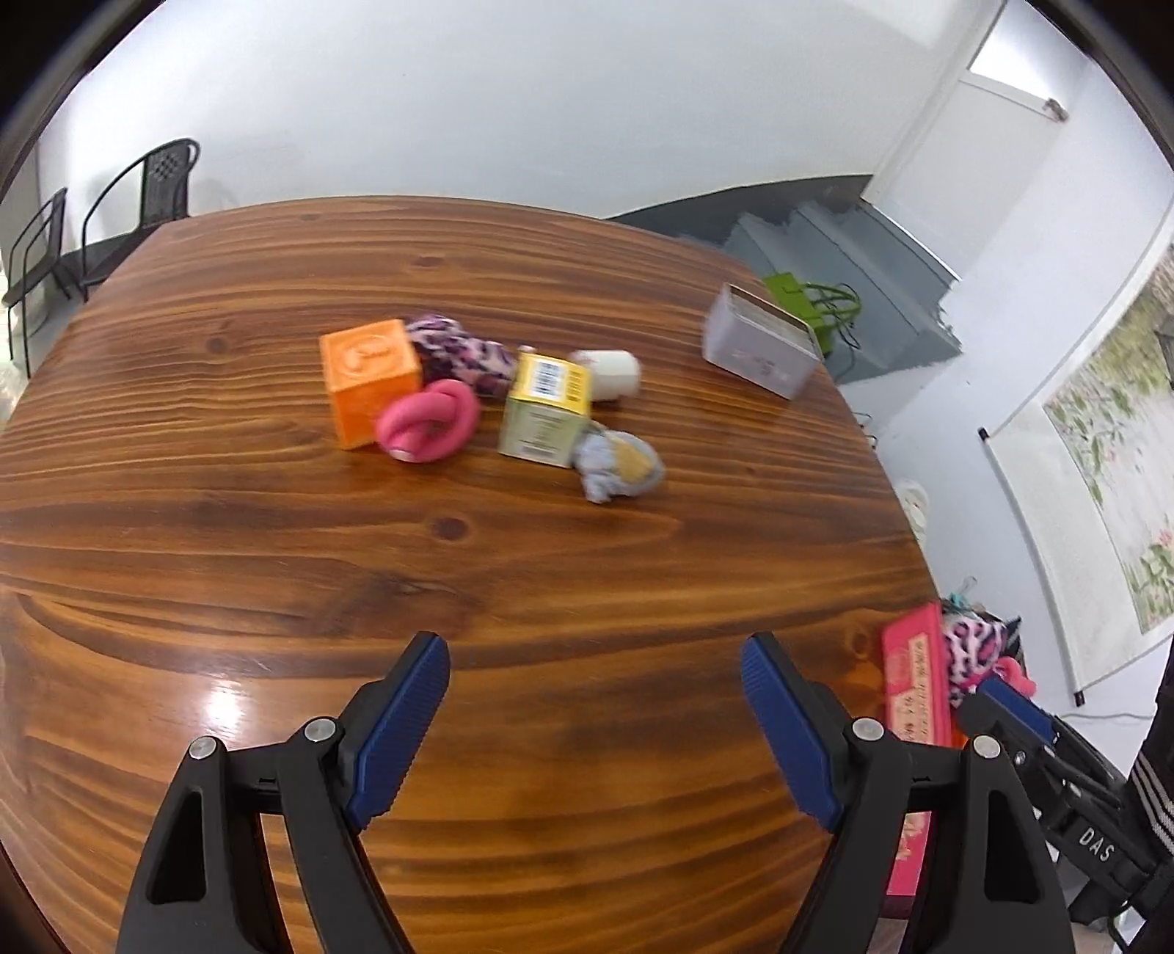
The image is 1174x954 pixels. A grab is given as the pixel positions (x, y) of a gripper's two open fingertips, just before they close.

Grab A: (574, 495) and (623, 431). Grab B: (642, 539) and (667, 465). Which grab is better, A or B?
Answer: A

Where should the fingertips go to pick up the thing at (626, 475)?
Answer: [[538, 470], [602, 396]]

